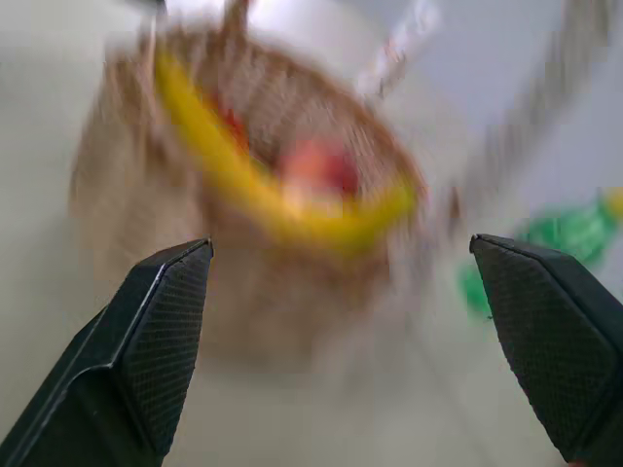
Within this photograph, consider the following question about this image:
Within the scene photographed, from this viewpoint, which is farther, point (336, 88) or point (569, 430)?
point (336, 88)

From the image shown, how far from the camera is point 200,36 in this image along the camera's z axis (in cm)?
22.1

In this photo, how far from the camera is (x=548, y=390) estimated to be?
71mm

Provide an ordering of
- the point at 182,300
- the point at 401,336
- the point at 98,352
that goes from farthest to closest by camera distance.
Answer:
1. the point at 401,336
2. the point at 182,300
3. the point at 98,352

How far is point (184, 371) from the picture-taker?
0.080 meters

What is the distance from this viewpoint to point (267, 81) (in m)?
0.269

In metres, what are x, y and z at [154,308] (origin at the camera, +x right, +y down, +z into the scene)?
(-0.026, 0.013, 0.066)

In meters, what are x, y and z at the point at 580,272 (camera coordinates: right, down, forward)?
(0.051, 0.007, 0.070)

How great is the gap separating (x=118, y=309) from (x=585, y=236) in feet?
1.091

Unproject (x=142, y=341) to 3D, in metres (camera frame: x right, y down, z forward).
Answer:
(-0.027, 0.018, 0.062)

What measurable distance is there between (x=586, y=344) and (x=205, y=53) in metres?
0.237

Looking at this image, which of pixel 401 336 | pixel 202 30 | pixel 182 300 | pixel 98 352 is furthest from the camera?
pixel 401 336

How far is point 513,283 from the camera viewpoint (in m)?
0.083

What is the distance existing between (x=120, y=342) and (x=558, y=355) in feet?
0.243

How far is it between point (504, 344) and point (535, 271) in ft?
0.074

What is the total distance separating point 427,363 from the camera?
0.977ft

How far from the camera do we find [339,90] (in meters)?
0.282

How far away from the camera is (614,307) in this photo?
0.205 feet

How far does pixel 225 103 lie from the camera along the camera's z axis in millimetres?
265

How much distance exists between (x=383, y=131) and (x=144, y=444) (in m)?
0.262

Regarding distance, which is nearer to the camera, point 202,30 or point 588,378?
point 588,378

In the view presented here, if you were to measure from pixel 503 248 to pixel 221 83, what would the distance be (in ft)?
0.718

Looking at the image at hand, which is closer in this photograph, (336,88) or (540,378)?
(540,378)
